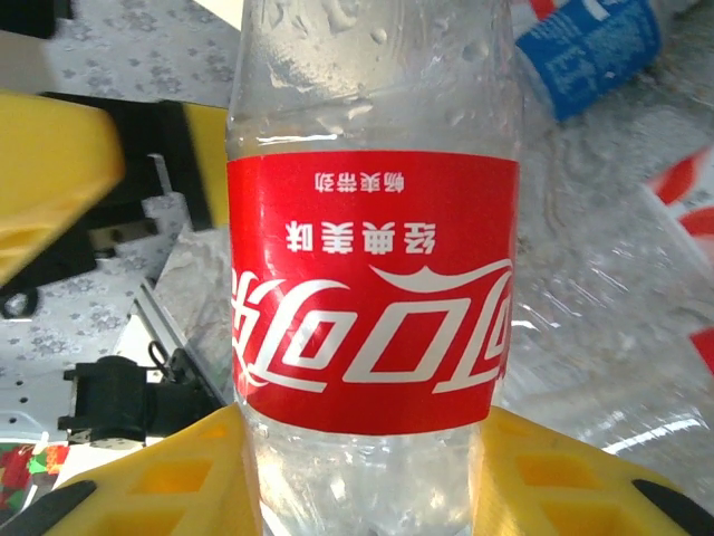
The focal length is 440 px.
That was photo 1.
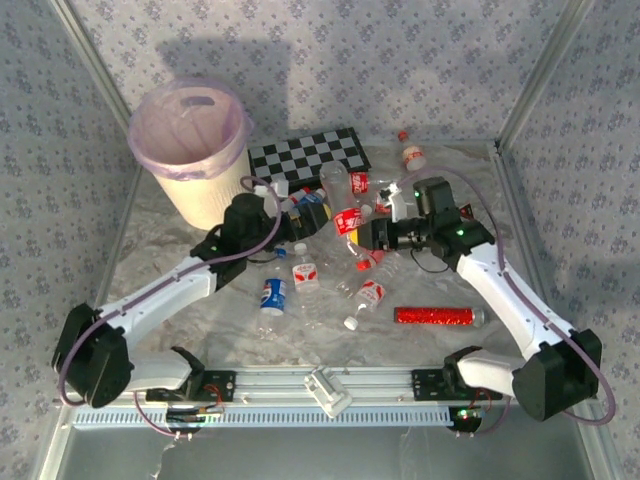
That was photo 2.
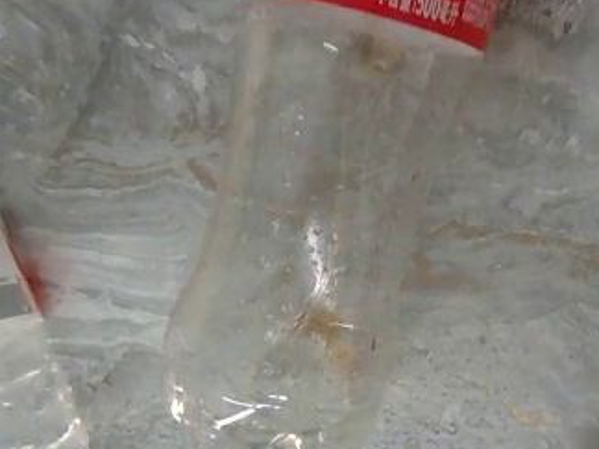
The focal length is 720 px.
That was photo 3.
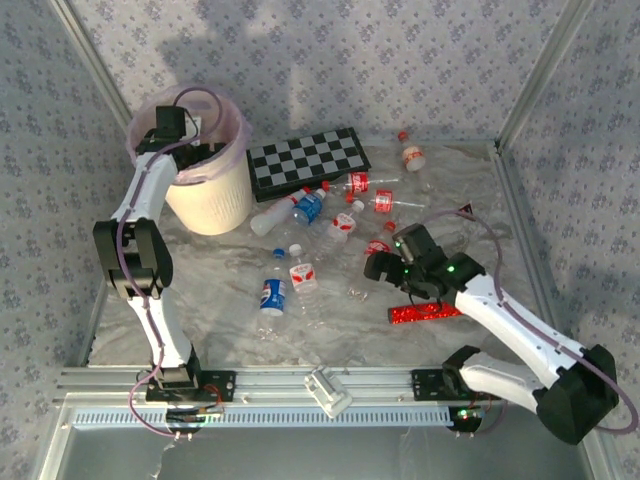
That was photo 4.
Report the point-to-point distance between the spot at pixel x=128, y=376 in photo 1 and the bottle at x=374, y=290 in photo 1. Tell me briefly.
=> About 47.5 cm apart.
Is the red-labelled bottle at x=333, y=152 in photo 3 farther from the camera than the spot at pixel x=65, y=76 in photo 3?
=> No.
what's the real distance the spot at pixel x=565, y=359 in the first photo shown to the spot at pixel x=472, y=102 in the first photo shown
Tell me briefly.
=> Roughly 25.3 cm in a straight line.
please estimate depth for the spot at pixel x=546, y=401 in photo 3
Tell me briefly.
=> Depth: 19.8 cm.
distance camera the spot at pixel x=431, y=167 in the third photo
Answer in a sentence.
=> I'd estimate 20.8 cm.
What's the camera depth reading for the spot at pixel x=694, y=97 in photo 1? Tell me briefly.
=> 26.8 cm.
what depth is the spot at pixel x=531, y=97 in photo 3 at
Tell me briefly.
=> About 19.4 cm from the camera.
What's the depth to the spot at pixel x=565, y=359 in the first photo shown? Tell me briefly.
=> Depth: 28.0 cm.
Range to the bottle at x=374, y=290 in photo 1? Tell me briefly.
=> Estimated at 6.8 cm.
